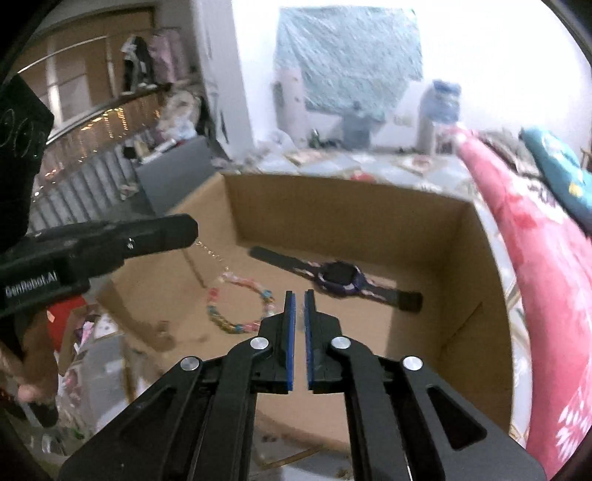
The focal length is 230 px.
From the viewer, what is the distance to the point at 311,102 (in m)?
1.848

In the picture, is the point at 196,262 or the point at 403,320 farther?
the point at 196,262

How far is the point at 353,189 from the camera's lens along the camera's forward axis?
0.751 ft

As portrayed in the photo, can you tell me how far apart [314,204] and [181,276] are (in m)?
0.173

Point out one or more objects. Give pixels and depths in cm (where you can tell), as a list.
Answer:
- watch [339, 281]: 24.9 cm
- cardboard box [333, 195]: 24.2 cm
- bead bracelet [241, 307]

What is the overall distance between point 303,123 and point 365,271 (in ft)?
6.577

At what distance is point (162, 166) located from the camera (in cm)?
124.0

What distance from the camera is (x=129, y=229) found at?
3.41 inches

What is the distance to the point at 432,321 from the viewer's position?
8.12 inches

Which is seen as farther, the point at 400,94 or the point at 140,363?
the point at 400,94

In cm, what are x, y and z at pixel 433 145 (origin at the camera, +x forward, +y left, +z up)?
(157.5, -110.5, 83.0)

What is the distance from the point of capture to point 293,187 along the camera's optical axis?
0.254 meters

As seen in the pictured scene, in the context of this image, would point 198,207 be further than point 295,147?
No

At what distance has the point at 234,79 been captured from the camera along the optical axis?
4.584 ft

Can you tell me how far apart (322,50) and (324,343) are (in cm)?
224.6

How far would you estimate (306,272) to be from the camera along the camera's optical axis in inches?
10.91

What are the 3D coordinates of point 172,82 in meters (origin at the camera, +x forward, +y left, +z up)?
(1.585, 1.328, 1.634)

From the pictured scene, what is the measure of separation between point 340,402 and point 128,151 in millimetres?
2142
